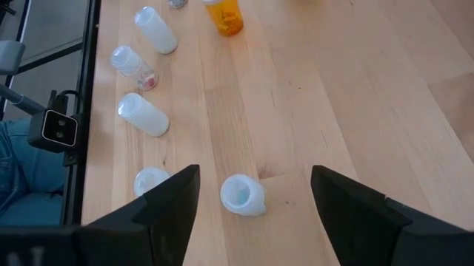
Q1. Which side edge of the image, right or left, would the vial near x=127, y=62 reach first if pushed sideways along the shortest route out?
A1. Left

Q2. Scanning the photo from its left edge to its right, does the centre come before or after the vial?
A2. After

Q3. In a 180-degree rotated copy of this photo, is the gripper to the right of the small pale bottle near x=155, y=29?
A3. No

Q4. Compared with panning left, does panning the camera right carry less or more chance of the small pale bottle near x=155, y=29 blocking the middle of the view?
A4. Less

